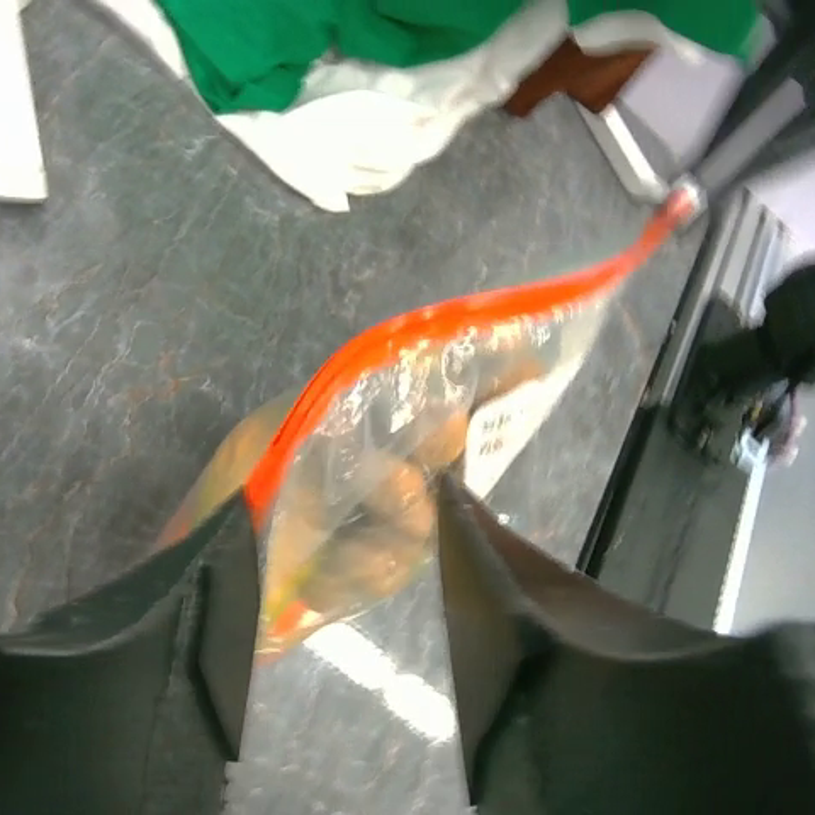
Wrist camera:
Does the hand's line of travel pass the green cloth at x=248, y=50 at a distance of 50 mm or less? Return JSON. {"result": false}
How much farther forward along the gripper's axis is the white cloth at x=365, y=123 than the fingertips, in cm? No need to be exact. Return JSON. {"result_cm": 42}
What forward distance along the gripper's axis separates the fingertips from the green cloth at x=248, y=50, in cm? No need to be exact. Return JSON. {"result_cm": 42}
